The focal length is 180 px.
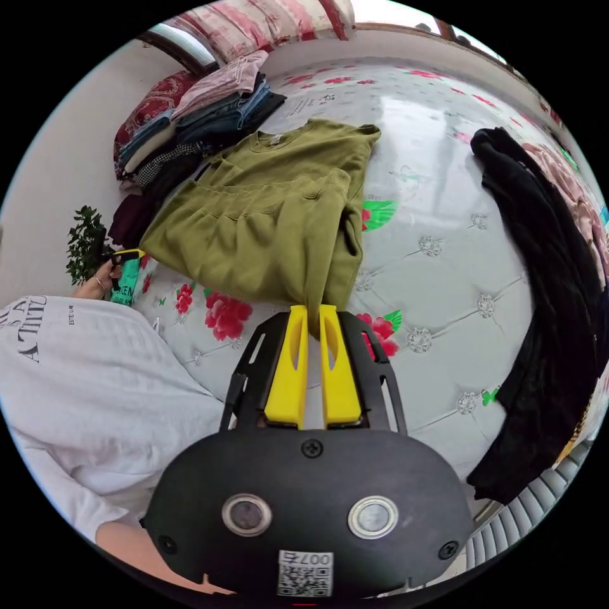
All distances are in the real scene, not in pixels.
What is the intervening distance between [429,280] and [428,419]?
25.7 cm

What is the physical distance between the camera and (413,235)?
0.992 ft

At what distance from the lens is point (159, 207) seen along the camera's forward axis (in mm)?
861

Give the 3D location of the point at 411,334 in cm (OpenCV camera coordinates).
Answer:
(19.0, 4.3, 28.3)

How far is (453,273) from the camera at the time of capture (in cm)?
26.5

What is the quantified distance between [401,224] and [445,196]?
15.0 cm

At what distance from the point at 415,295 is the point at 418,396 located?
0.604 ft

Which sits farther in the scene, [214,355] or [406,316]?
[214,355]

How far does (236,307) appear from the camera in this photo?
436 millimetres

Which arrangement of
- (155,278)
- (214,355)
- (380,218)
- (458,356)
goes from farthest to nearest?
(155,278), (214,355), (380,218), (458,356)

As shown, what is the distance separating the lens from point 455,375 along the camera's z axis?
0.240m

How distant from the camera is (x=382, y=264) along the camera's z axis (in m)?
0.319

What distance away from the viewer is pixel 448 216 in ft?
0.910

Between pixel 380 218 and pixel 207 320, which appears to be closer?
pixel 380 218

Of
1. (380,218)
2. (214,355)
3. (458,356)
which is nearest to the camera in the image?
(458,356)

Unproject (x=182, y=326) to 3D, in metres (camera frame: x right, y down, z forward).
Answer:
(-0.411, 0.054, 0.515)

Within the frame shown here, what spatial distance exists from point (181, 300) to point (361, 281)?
58.5 centimetres

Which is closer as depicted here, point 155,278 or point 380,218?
point 380,218

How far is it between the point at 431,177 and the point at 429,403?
1.651ft

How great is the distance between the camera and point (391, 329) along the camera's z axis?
0.297 metres

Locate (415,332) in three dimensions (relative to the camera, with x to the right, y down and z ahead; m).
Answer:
(0.196, 0.040, 0.280)

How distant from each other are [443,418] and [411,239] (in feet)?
1.149

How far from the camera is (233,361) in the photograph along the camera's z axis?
0.408 meters
